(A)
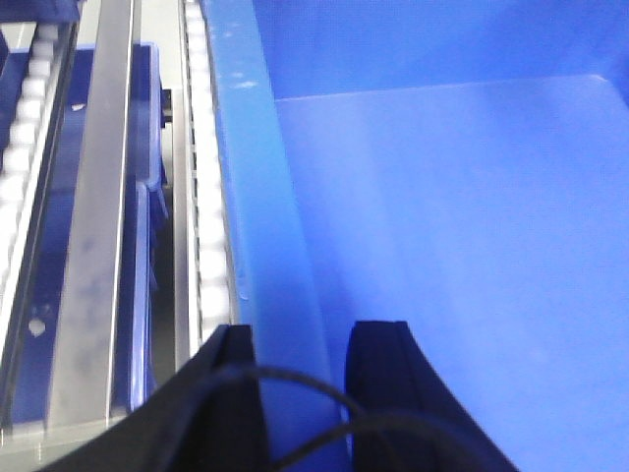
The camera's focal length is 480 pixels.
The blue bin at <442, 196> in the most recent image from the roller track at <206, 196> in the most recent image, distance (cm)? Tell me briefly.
I'd say 17.8 cm.

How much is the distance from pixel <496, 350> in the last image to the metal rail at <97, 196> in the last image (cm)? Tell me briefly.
I get 30.3 cm.

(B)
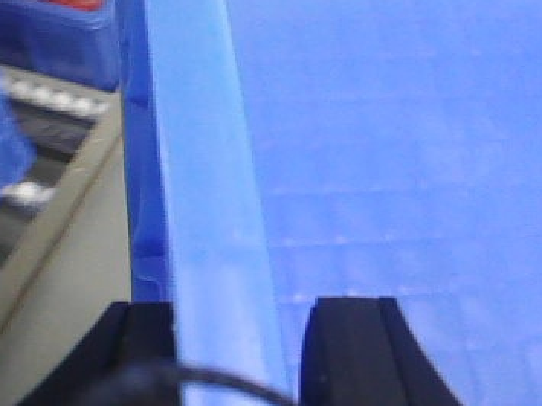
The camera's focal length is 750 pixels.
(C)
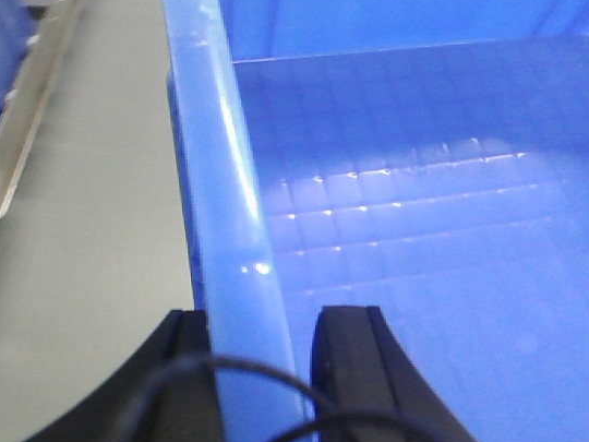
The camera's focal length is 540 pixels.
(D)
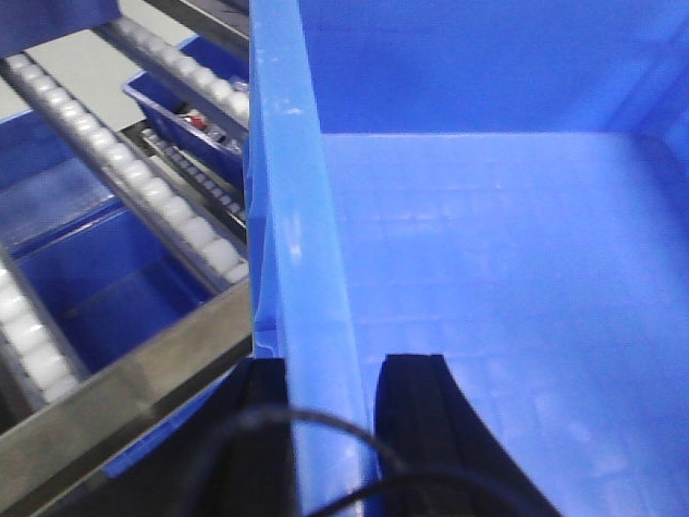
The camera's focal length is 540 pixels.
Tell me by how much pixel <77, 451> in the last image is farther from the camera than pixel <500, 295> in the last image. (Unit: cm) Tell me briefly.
Around 6.0 cm deeper.

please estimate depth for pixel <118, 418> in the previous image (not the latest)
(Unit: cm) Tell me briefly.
About 7.5 cm from the camera.

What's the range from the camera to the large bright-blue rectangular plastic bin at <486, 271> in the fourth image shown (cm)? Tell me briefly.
32.2 cm or so.

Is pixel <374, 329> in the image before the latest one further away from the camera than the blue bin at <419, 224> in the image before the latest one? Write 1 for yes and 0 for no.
0

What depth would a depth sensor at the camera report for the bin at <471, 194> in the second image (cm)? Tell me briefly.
Looks like 32.3 cm.

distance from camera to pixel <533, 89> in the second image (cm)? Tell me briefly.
The depth is 35.1 cm.

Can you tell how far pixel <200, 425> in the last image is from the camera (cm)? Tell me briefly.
Roughly 8.7 cm.

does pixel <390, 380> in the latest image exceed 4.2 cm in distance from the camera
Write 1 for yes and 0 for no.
1

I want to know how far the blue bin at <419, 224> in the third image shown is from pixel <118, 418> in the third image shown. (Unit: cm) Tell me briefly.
approx 25.4 cm

